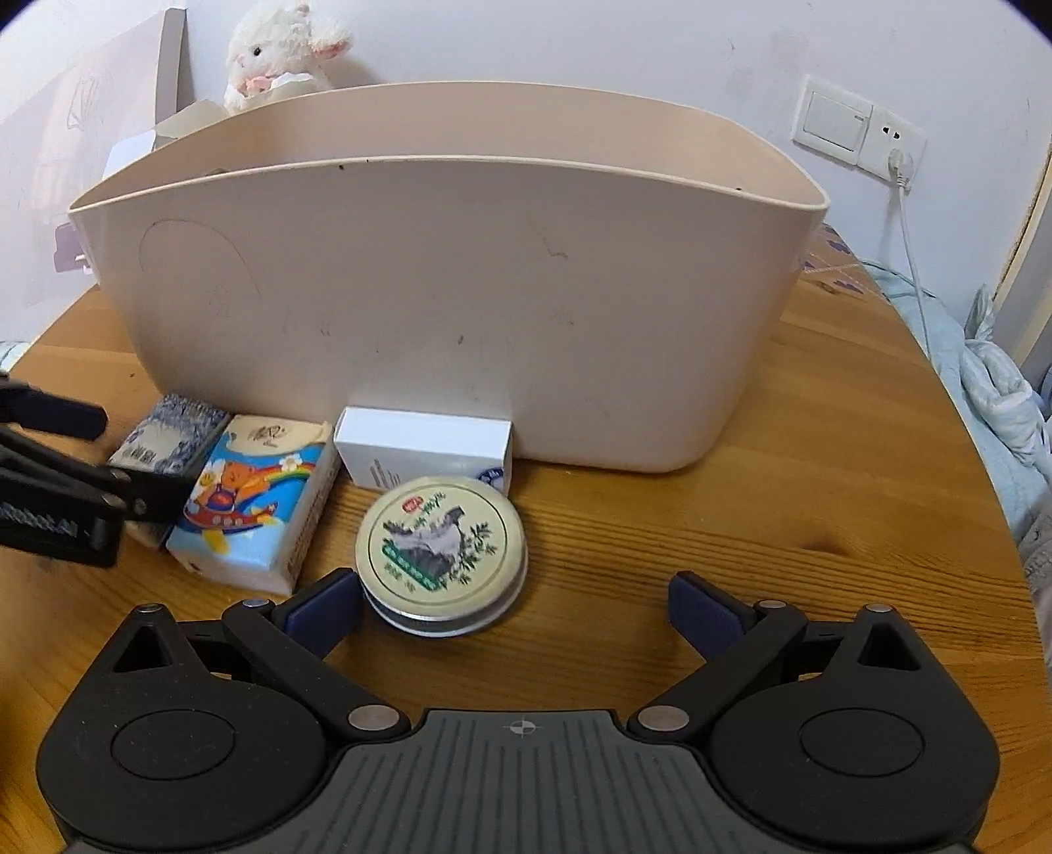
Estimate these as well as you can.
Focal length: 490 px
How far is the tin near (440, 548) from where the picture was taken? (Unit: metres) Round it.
The depth is 0.14 metres.
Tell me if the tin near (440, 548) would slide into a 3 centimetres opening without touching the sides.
No.
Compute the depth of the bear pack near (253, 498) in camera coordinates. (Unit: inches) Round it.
About 6 inches.
